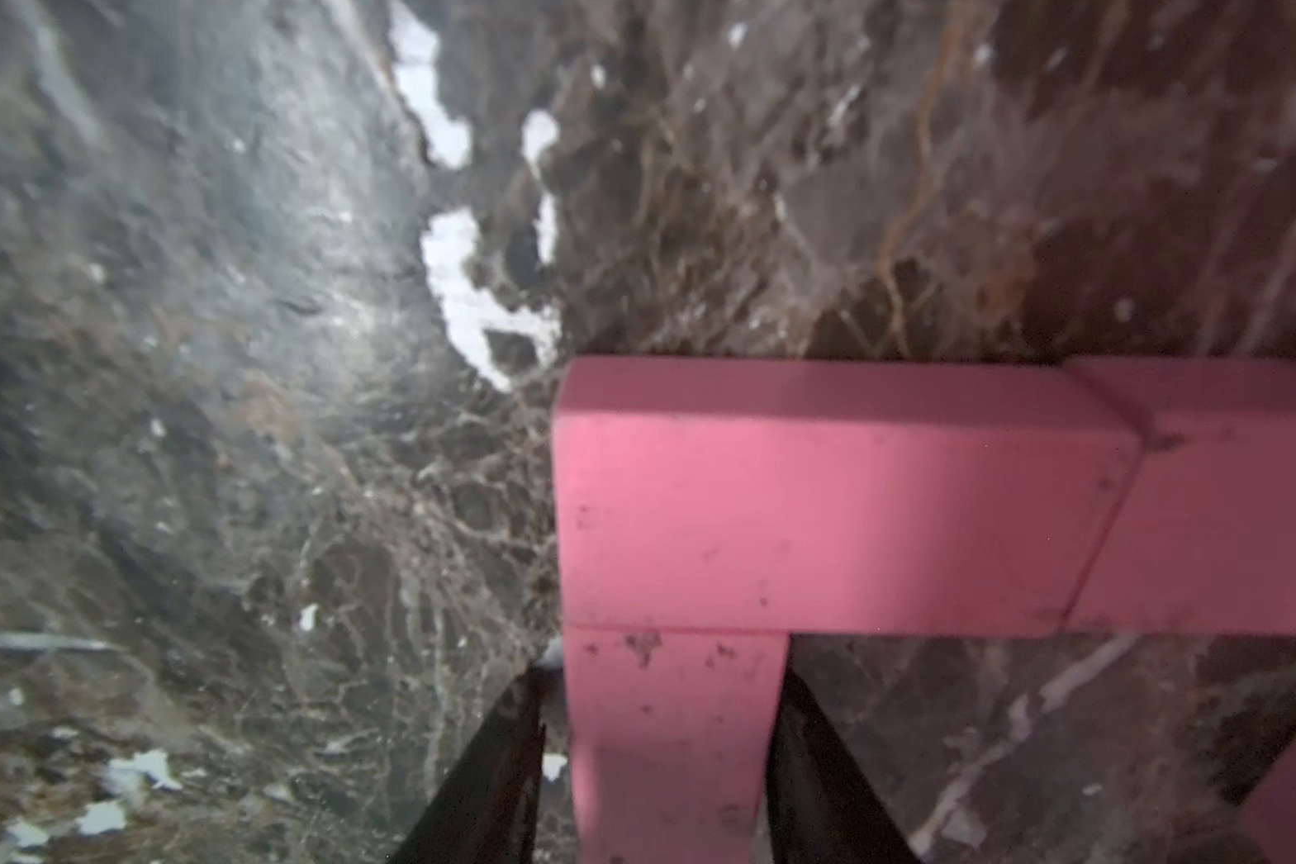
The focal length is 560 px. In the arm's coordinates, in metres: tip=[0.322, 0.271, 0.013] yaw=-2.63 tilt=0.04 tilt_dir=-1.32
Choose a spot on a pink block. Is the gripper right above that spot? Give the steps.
Pink block: pixel (678, 729)
Where the gripper would land: (652, 699)
Gap right in the image ~ 0.004 m
Gap up in the image ~ 0.013 m, after correcting for the viewing angle (in raw pixels, the point is below the landing spot)
Image right, in the arm's axes = (cos(yaw), sin(yaw)) = (cos(-2.63), sin(-2.63)) = (-0.872, -0.490)
Image up, in the arm's axes = (-sin(yaw), cos(yaw)) = (0.490, -0.872)
Move = gap right * image right + gap up * image up = 0.004 * (-0.872, -0.490) + 0.013 * (0.490, -0.872) = (0.003, -0.013) m
Target = tip + move = (0.322, 0.271) + (0.003, -0.013) = (0.325, 0.258) m
Distance to move = sqrt(0.003**2 + (-0.013)**2) = 0.013 m
Lined up (within 0.02 m)? 0.013 < 0.02, so yes
